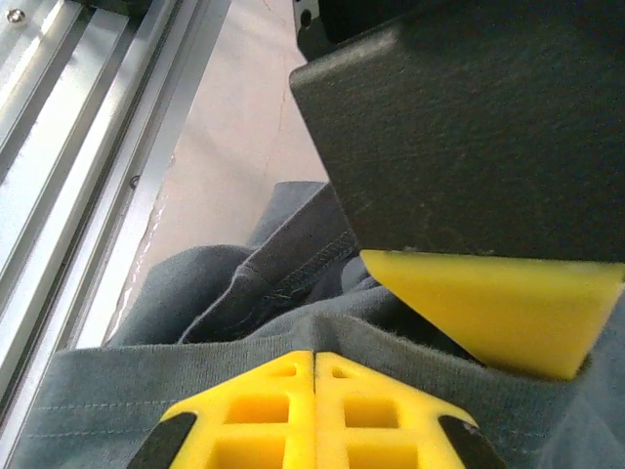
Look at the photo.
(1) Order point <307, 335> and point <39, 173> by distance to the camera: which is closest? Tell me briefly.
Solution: Depth-wise, of point <307, 335> and point <39, 173>, the nearer is point <307, 335>.
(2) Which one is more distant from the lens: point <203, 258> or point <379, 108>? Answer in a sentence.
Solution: Depth comparison of point <203, 258> and point <379, 108>: the farther is point <203, 258>.
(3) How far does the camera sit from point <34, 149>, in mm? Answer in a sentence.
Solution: The estimated depth of point <34, 149> from the camera is 209 millimetres.
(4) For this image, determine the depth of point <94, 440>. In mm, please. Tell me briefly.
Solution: The distance from the camera to point <94, 440> is 94 millimetres.
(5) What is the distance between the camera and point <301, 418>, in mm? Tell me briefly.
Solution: The image puts point <301, 418> at a depth of 62 millimetres.
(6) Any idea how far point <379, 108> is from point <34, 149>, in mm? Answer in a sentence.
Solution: Point <34, 149> lies at a distance from point <379, 108> of about 225 millimetres.
